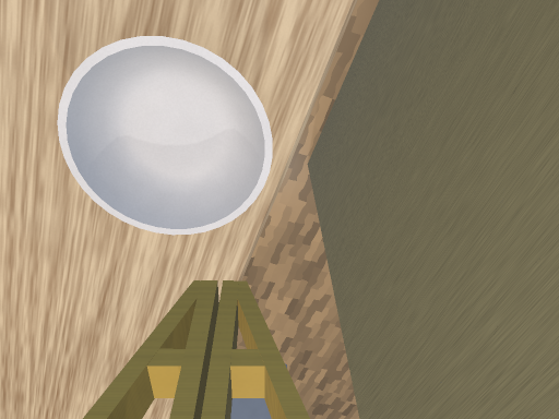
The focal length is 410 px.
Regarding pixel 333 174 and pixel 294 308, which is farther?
pixel 294 308

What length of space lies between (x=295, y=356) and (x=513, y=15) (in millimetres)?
1451

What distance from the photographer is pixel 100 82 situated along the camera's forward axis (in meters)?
0.149

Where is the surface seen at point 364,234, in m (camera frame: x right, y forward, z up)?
(0.142, 0.688, -0.041)

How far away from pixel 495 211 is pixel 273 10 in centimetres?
34.3

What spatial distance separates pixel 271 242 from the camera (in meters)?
1.357

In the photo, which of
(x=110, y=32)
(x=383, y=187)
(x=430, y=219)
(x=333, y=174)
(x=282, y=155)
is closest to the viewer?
(x=110, y=32)

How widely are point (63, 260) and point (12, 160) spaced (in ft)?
0.183

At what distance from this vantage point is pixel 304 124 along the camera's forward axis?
0.577ft

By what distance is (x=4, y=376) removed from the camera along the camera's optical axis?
0.832 ft

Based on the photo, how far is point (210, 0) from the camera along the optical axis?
14.9 centimetres

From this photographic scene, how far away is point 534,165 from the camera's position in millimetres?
375

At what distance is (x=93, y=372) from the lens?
25.4 cm

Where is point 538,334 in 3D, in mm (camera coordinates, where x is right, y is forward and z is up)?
(204, 322, -98)

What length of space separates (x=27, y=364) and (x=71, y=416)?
0.179 ft

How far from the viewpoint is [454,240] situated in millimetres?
454

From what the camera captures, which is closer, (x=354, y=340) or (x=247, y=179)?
(x=247, y=179)
